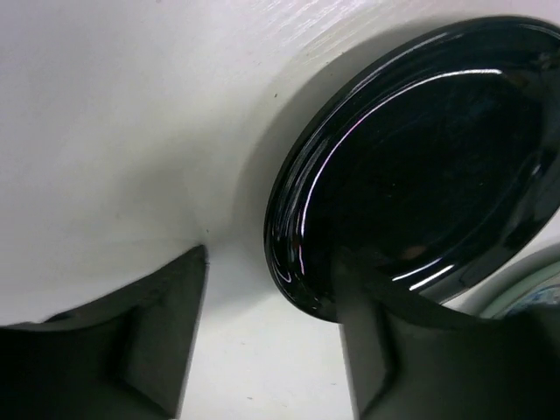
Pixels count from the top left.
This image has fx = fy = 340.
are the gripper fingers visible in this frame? Yes, both along the bottom
Camera-to-point at <310, 311> range? 17 cm
Quick one: how much further out is the point at <335, 358> than the point at <110, 370>? 17 cm
Say the depth of the glossy black plate at <420, 166>. 14 cm
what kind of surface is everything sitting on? A plain whitish surface
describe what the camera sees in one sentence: A shiny black oval-looking dish lies on a pale surface near two dark blurry gripper fingers, with part of a lighter greenish round item at the right edge.
